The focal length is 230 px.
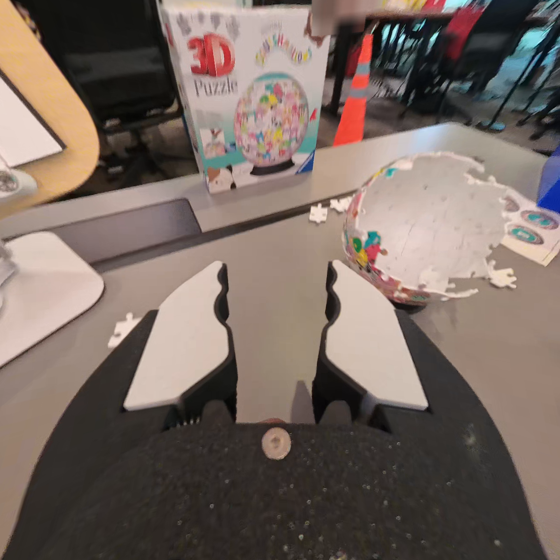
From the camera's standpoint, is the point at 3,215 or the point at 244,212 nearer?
the point at 3,215

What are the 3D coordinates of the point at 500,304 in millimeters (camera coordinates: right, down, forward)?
(234, 25, 249)

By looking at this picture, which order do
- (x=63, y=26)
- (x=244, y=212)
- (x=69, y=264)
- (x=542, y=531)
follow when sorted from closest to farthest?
(x=542, y=531) < (x=69, y=264) < (x=244, y=212) < (x=63, y=26)

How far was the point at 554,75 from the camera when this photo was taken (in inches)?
109.66

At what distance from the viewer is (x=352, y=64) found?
3.445 m

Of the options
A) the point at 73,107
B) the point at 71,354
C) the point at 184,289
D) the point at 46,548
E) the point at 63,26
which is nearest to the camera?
the point at 46,548

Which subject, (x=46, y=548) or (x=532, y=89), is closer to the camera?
(x=46, y=548)

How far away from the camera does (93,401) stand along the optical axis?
6.0 cm

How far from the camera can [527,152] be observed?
1.621ft

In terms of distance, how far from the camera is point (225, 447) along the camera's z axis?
48 millimetres

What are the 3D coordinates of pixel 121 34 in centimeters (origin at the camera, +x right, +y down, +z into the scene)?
(-69.2, -106.9, 102.4)

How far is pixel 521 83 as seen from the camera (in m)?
3.471

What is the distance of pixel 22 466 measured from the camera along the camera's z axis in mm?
158

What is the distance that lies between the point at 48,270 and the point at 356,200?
1.097 feet

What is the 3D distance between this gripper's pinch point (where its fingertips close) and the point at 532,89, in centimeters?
556.8

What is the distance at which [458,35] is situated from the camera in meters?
1.911

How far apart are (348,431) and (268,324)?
0.181 meters

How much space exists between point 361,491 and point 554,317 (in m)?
0.330

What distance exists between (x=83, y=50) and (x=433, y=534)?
1625mm

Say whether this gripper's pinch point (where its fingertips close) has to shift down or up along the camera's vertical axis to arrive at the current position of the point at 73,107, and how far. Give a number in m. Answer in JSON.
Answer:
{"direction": "up", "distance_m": 0.118}

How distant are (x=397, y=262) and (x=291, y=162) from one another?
278 millimetres

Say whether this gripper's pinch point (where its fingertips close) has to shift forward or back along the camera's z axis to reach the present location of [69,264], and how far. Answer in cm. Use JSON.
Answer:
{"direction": "forward", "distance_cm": 12.5}

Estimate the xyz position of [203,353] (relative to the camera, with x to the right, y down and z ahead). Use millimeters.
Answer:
(-24, 23, 73)

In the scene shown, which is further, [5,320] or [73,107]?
[5,320]

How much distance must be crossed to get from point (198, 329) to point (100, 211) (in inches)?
14.37

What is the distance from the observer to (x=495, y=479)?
0.047 m

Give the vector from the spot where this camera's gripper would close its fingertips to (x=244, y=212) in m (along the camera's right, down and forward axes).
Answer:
(-0.051, -0.090, 0.202)
